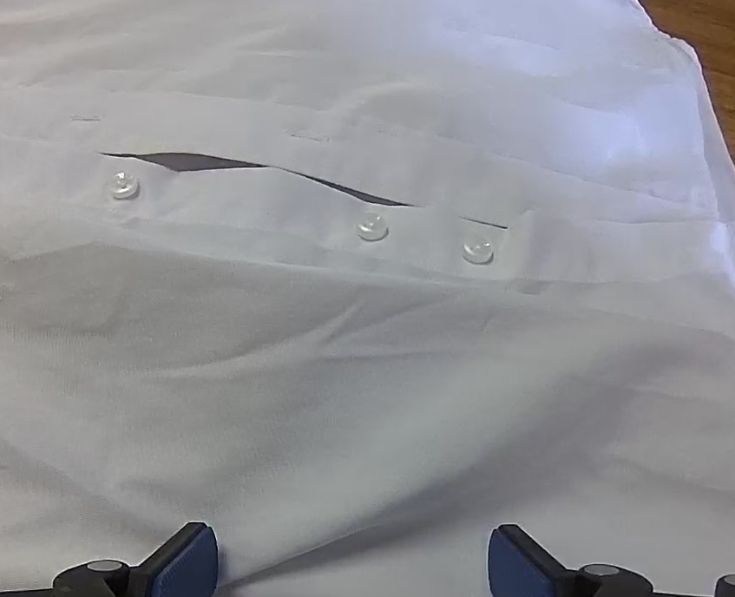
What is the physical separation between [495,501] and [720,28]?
31.6 cm

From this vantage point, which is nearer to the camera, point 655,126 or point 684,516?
point 684,516

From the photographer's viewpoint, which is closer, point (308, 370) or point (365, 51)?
point (308, 370)

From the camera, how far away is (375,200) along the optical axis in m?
0.215

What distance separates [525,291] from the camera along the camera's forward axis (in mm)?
197

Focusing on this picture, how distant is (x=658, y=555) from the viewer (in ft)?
0.543

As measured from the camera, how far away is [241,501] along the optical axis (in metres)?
0.164

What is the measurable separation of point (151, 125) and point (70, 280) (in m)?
0.072

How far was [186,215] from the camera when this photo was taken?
0.202m

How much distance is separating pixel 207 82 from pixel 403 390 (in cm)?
14.3

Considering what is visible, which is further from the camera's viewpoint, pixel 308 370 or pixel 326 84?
pixel 326 84

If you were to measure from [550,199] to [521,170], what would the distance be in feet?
0.050

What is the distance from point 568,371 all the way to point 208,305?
105mm

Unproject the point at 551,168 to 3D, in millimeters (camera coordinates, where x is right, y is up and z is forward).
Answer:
(68, 49, 232)

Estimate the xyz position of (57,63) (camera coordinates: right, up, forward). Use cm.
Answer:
(-12.7, 10.2, 23.8)

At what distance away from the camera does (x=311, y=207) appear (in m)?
0.209

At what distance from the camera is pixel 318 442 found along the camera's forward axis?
0.563ft

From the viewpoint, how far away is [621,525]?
0.170 m

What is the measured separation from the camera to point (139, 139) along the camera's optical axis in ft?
0.719

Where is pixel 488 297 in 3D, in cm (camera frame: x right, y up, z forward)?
(3.6, 0.1, 19.1)

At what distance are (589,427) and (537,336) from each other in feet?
0.101
